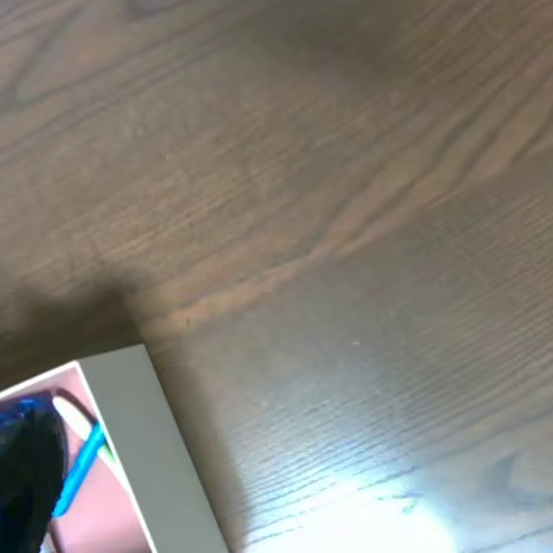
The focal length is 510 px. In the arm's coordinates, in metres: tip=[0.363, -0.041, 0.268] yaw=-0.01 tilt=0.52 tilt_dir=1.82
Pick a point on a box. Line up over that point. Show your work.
Box: pixel (140, 511)
Spot straight below the gripper: (366, 346)
Error right in the image ≈ -0.133 m
Error up in the image ≈ -0.096 m
Image right, in the arm's axes = (cos(yaw), sin(yaw)) = (cos(-0.01), sin(-0.01)) = (1.000, -0.010)
Image up, in the arm's axes = (-sin(yaw), cos(yaw)) = (0.010, 1.000)
Move = error right × image right + error up × image up = -0.133 × (1.000, -0.010) + (-0.096) × (0.010, 1.000) = (-0.134, -0.095) m
Goal = tip + move = (0.363, -0.041) + (-0.134, -0.095) = (0.229, -0.136) m
Length of the move = √((-0.134)² + (-0.095)²) = 0.164 m
Lined up before the move (within 0.02 m)? 0.164 ≥ 0.02, so no
